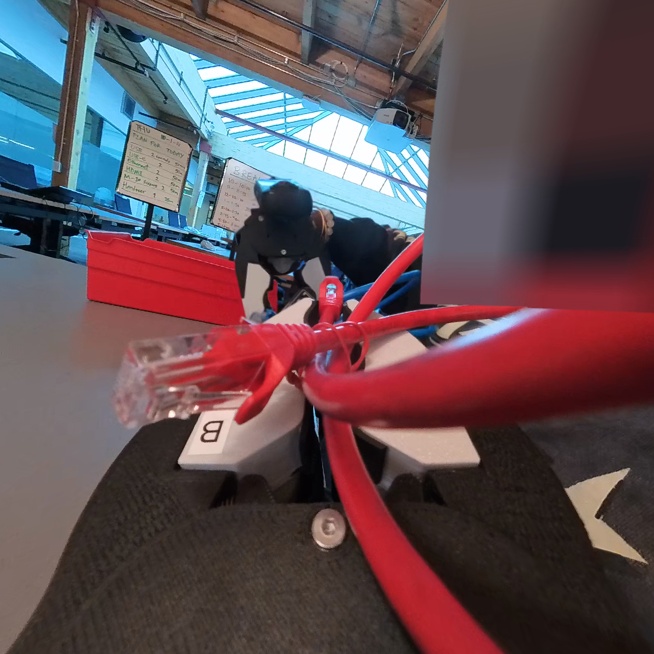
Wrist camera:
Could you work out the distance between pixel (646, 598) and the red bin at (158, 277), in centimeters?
54.4 centimeters
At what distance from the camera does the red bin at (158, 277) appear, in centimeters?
46.2 centimeters
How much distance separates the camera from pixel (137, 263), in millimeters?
454 millimeters
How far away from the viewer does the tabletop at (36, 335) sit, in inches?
12.1 inches
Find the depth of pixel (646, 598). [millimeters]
101 millimeters
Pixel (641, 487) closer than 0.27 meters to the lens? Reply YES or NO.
YES
